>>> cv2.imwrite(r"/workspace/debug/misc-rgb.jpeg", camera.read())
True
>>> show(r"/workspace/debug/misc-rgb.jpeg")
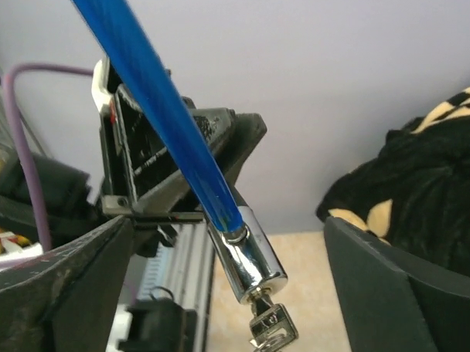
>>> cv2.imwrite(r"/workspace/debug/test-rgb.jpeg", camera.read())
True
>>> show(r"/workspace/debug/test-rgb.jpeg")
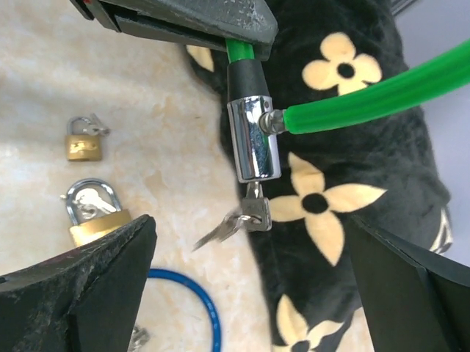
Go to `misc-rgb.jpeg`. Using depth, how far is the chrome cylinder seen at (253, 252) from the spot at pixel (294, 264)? Roughly 497 mm
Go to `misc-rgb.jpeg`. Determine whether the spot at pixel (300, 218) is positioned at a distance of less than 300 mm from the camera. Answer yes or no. No
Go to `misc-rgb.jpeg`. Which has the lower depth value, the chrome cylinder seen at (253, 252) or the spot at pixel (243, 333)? The chrome cylinder seen at (253, 252)
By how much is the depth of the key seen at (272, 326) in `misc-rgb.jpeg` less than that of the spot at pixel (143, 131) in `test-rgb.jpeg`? 325 mm
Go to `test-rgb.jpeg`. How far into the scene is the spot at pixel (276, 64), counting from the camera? Roughly 419 mm
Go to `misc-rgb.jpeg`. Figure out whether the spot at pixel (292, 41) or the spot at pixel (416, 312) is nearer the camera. The spot at pixel (416, 312)
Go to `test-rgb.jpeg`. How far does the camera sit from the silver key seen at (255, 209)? Roughly 151 mm
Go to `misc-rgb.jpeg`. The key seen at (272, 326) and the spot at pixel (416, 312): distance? Roughly 72 mm
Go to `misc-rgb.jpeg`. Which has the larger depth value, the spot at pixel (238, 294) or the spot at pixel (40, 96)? The spot at pixel (40, 96)
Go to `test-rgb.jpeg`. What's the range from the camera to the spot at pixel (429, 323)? Roughly 75 mm
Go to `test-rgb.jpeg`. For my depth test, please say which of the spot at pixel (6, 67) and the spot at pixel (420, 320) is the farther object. The spot at pixel (6, 67)
